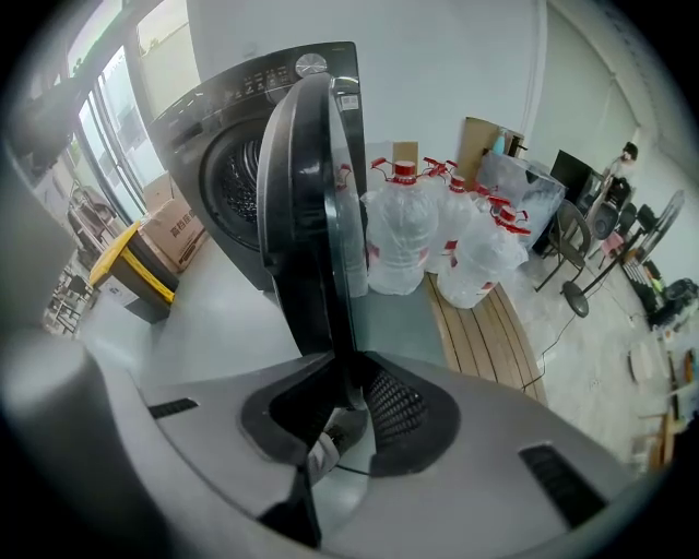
What's the depth of the washing machine seen at column 235, row 142 in this frame?
[A] 50.3 centimeters
[B] 31.7 centimeters

B

Which one is more in the foreground, the surface at column 222, row 305 or the surface at column 239, row 365?
[A] the surface at column 222, row 305
[B] the surface at column 239, row 365

B

Compute the depth of the surface at column 412, row 132 in camera coordinates.
[A] 44.6 centimeters
[B] 92.4 centimeters
[C] 64.2 centimeters

B

